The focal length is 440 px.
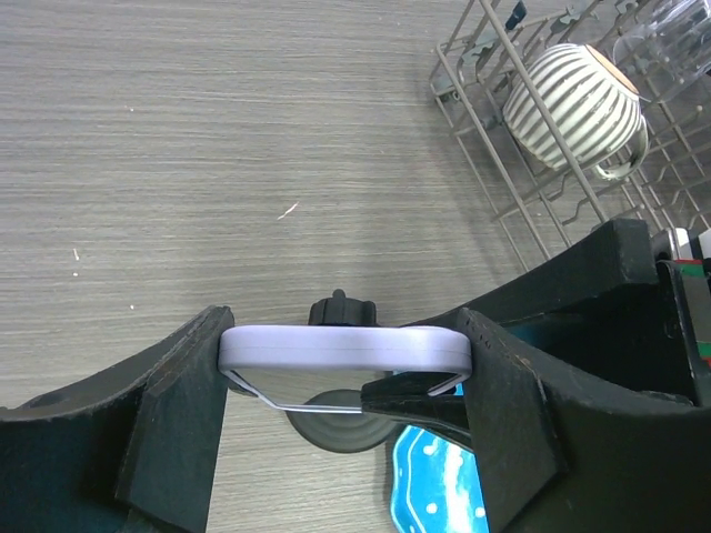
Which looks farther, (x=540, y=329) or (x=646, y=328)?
(x=540, y=329)

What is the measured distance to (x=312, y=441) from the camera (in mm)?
364

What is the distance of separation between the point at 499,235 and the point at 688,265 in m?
0.319

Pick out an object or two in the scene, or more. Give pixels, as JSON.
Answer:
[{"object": "phone stand", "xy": [338, 420]}]

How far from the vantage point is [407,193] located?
0.430 metres

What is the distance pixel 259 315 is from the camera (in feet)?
1.262

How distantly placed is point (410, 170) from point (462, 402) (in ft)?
1.187

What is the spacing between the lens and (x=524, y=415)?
65mm

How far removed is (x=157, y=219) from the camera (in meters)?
0.388

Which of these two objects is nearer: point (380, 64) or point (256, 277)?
point (256, 277)

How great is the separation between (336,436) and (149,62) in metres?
0.390

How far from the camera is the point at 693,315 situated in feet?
0.381

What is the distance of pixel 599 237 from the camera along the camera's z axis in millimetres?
133

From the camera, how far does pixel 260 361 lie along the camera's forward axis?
116 millimetres

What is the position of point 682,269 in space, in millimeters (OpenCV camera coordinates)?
(92, 0, 121)

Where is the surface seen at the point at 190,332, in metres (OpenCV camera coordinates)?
(-0.044, 0.017, 0.115)

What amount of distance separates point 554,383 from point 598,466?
2.9 centimetres

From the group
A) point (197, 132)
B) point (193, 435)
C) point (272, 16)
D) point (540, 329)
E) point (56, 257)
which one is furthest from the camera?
point (272, 16)
